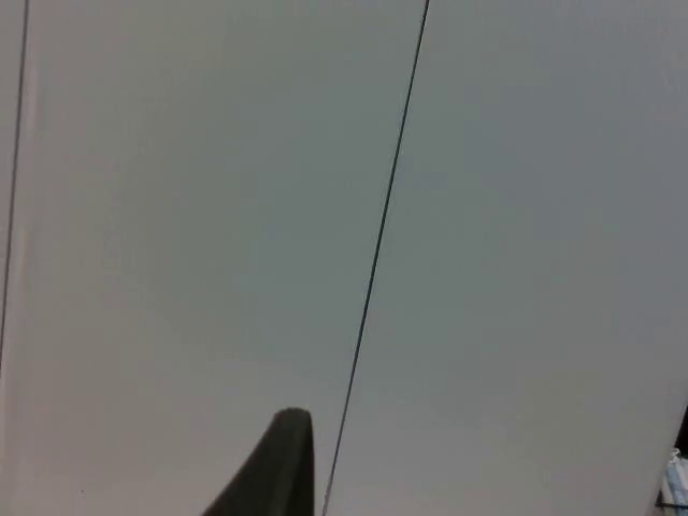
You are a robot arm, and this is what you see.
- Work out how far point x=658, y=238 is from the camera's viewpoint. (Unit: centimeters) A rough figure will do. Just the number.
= 57
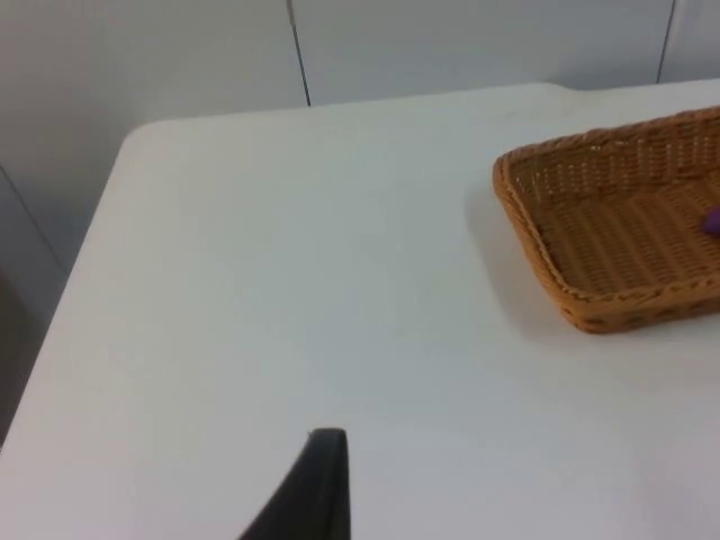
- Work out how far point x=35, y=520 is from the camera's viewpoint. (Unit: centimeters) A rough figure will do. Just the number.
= 47
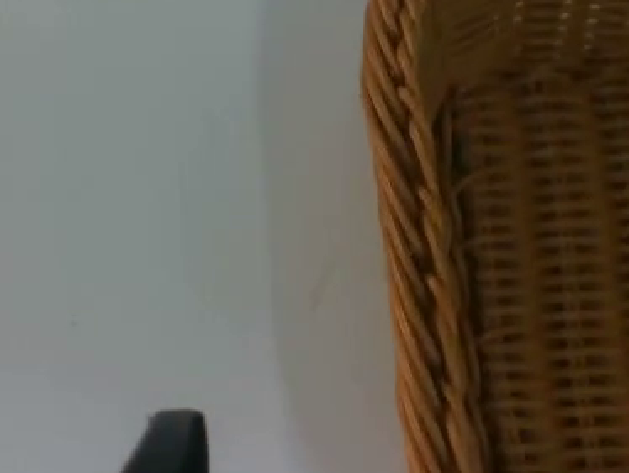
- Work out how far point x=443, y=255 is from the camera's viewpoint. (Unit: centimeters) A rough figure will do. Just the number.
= 26
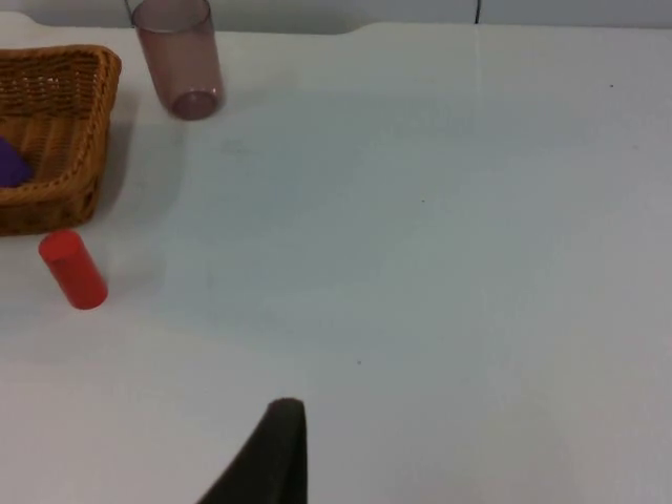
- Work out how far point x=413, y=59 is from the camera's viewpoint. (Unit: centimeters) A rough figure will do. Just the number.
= 69
